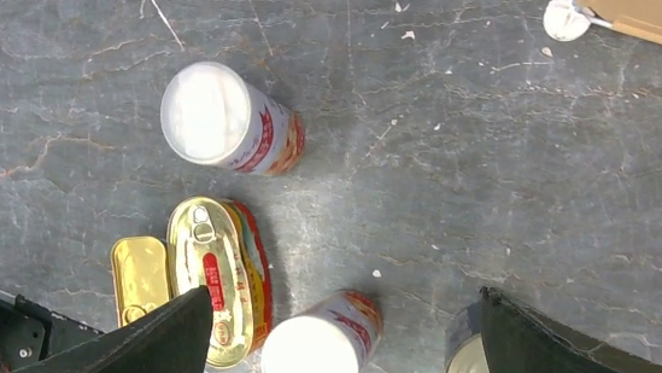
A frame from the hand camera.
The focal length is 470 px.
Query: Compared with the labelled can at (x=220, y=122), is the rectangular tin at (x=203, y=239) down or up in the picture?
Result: down
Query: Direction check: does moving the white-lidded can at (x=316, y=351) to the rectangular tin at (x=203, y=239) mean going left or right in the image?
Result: left
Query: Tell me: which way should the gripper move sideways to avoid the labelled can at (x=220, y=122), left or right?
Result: right
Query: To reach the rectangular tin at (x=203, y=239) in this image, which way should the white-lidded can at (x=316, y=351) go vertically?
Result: up
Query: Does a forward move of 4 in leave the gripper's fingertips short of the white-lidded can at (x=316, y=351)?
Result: Nope.
